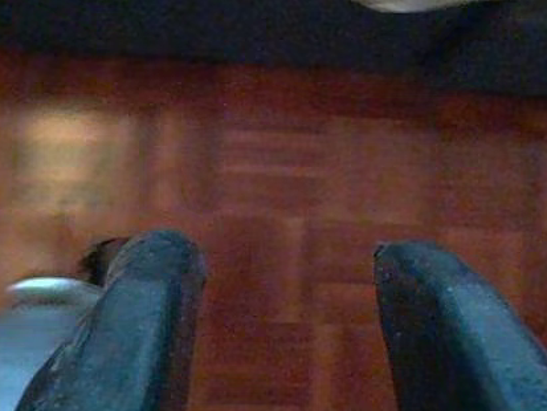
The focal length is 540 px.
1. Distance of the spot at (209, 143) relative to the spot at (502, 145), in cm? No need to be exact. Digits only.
41
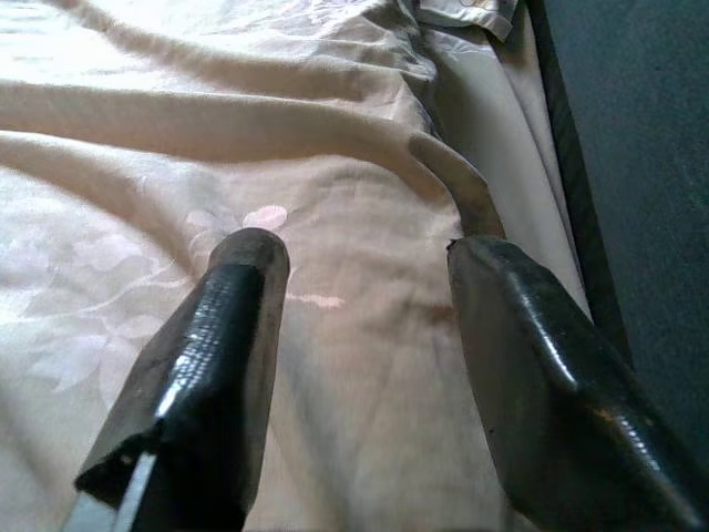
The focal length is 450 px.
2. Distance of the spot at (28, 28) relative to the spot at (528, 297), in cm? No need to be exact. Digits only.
41
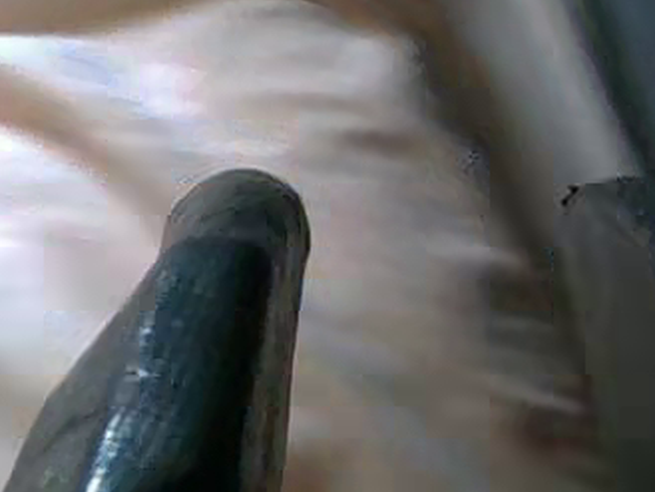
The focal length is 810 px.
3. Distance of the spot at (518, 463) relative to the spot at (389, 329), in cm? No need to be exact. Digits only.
5
